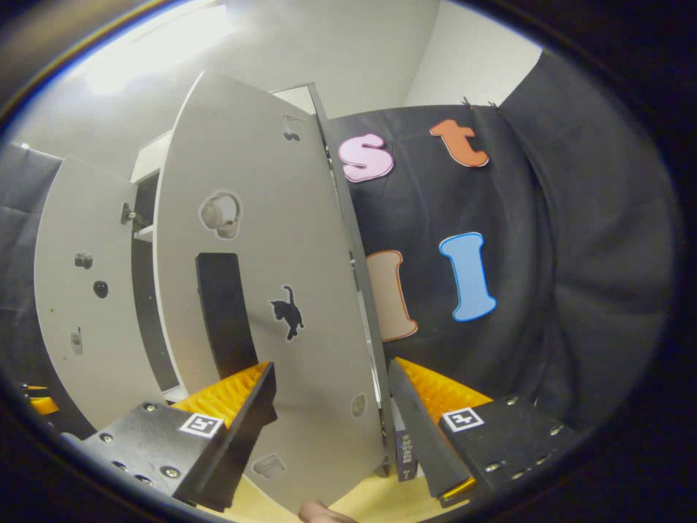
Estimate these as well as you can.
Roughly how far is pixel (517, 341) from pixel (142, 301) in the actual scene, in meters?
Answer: 1.186 meters
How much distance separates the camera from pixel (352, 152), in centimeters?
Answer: 79.1 centimeters
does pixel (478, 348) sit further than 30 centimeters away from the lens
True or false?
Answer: true
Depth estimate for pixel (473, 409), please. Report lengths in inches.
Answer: 2.7 inches
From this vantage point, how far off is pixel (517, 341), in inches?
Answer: 25.9 inches
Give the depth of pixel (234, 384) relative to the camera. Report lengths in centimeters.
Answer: 9.9 centimeters
